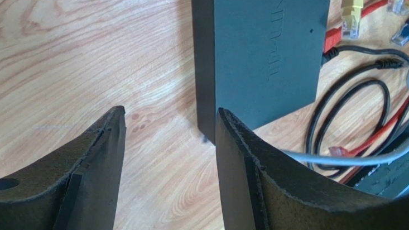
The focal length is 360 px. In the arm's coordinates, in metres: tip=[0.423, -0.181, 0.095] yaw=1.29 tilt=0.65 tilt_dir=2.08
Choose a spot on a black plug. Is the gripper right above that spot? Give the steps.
Black plug: at (333, 53)
Where the gripper would land: (105, 51)
Error right in the picture ≈ 0.194 m
Error up in the picture ≈ -0.033 m
Picture right, in the arm's axes = (cos(yaw), sin(yaw)) = (cos(1.29), sin(1.29)) = (0.277, 0.961)
Picture up, in the arm's axes = (-sin(yaw), cos(yaw)) = (-0.961, 0.277)
Move = error right × picture right + error up × picture up = 0.194 × (0.277, 0.961) + (-0.033) × (-0.961, 0.277) = (0.085, 0.177) m
Target = tip + move = (0.423, -0.181) + (0.085, 0.177) = (0.508, -0.004) m
Length of the move = √(0.085² + 0.177²) = 0.196 m
Lined up (within 0.02 m)? 0.196 ≥ 0.02, so no
